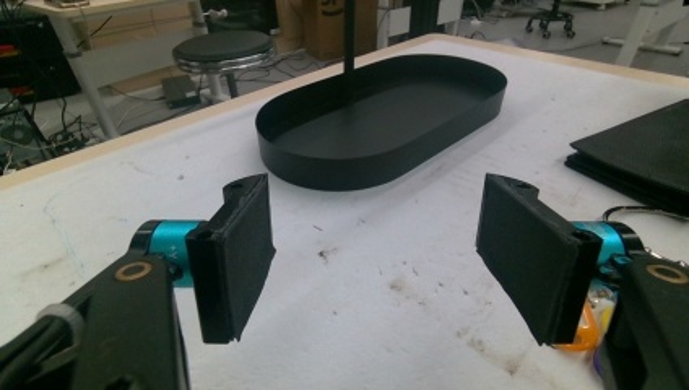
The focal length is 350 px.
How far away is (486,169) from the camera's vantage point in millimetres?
298

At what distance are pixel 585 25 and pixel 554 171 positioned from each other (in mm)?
3769

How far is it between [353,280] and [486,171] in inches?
6.29

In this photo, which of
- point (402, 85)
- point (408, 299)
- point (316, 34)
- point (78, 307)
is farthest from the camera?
point (316, 34)

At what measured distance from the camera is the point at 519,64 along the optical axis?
1.681 feet

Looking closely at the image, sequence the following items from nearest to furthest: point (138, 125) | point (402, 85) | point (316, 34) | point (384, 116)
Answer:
1. point (384, 116)
2. point (402, 85)
3. point (138, 125)
4. point (316, 34)

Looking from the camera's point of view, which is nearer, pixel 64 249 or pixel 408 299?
pixel 408 299

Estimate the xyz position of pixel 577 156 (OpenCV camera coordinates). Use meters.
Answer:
(0.197, -0.032, 0.297)

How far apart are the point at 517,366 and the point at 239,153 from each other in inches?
10.78

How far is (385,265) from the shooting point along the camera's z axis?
0.714 feet

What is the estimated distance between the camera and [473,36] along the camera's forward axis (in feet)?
9.112

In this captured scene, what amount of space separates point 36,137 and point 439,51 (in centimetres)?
147.0

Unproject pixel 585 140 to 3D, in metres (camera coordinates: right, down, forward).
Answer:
(0.207, -0.047, 0.301)

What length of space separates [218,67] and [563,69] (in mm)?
874

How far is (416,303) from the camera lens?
0.643 feet

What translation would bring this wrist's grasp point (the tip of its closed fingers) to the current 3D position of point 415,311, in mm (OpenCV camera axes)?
(29, 56, 78)

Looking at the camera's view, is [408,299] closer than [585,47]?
Yes

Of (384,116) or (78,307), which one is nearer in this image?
(78,307)

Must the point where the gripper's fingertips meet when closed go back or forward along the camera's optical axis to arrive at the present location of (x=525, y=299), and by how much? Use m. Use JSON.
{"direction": "back", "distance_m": 0.026}

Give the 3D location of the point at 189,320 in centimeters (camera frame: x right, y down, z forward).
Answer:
(-8.5, 6.9, 19.2)

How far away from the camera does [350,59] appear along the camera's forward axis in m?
0.386

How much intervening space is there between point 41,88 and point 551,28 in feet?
12.503

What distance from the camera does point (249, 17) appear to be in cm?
253.8

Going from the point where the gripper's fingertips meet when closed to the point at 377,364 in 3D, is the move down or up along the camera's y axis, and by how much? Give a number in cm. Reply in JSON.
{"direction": "down", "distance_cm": 7.4}

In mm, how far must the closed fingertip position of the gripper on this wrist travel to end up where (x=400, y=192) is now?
166

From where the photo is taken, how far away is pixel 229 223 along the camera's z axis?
0.260 ft

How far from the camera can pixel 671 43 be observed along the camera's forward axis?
2.555 m
